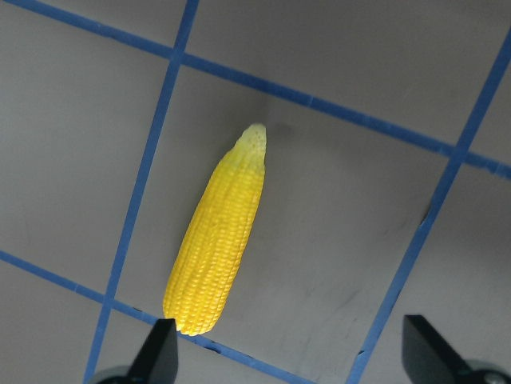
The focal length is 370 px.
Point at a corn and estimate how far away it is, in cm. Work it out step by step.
Pixel: (208, 260)
Endpoints: (182, 332), (257, 124)
Size in the image = sqrt((257 - 182)^2 + (332 - 124)^2) = 221 px
True size: about 17.7 cm
Distance from the camera = focal length * true size / size in the image = 370 * 17.7 / 221 = 29.6 cm
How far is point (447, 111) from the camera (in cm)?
28.2
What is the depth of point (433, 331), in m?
0.13
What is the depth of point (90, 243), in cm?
35.0
